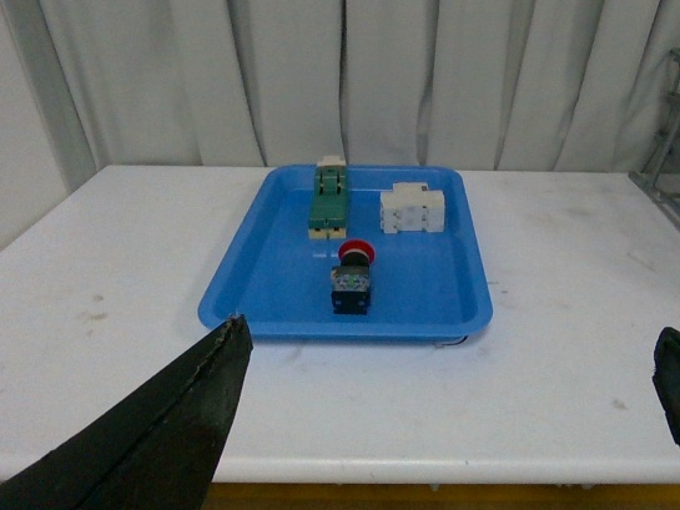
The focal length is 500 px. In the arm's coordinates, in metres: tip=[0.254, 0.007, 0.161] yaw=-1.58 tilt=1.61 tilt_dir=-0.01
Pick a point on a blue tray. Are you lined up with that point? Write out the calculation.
Blue tray: pixel (268, 287)
Where the gripper would land if lowered vertically: below the picture
Error right in the picture ≈ -0.137 m
Error up in the picture ≈ 0.339 m
Picture right, in the arm's axes = (cos(yaw), sin(yaw)) = (cos(-1.58), sin(-1.58)) = (-0.009, -1.000)
Picture up, in the arm's axes = (-sin(yaw), cos(yaw)) = (1.000, -0.009)
Move = error right × picture right + error up × picture up = -0.137 × (-0.009, -1.000) + 0.339 × (1.000, -0.009) = (0.340, 0.134) m
New position = tip + move = (0.254, 0.007) + (0.340, 0.134) = (0.594, 0.141) m
Distance to move = √(0.340² + 0.134²) = 0.365 m
Lined up (within 0.02 m)? 0.365 ≥ 0.02, so no
